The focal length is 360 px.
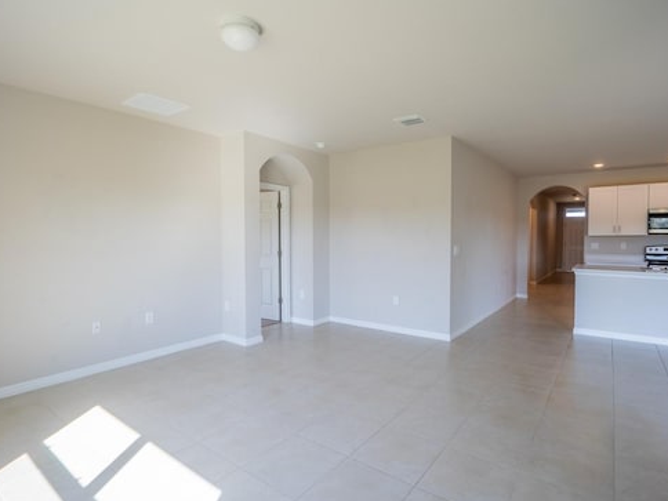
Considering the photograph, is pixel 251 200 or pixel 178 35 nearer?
pixel 178 35

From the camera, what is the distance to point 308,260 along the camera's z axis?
566cm

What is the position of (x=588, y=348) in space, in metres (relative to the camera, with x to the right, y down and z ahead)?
(3.10, 1.19, 4.24)

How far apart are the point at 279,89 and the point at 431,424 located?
2.95 metres

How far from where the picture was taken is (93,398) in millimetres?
3239

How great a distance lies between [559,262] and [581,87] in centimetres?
1149

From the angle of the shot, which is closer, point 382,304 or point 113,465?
point 113,465

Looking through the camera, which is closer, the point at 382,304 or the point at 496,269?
the point at 382,304

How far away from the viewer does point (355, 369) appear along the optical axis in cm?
377

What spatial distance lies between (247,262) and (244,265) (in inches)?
1.8

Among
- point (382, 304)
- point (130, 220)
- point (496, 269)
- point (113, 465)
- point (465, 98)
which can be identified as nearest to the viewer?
point (113, 465)

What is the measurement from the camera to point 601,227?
6193 millimetres

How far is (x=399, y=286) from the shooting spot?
16.8 ft

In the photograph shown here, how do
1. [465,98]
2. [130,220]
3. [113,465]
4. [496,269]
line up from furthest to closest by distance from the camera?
1. [496,269]
2. [130,220]
3. [465,98]
4. [113,465]

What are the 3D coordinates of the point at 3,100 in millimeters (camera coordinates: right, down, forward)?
(-2733, -1253, 3219)

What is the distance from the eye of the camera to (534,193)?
7.56 m

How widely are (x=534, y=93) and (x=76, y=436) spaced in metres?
4.46

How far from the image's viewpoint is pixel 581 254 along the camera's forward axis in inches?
484

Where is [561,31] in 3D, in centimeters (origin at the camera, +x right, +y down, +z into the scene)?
(140, -134, 213)

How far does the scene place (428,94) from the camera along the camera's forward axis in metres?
3.21

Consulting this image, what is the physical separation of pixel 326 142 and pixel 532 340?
3.81m

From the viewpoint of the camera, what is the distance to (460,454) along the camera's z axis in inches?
88.2

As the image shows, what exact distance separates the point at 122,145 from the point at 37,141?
0.69 meters
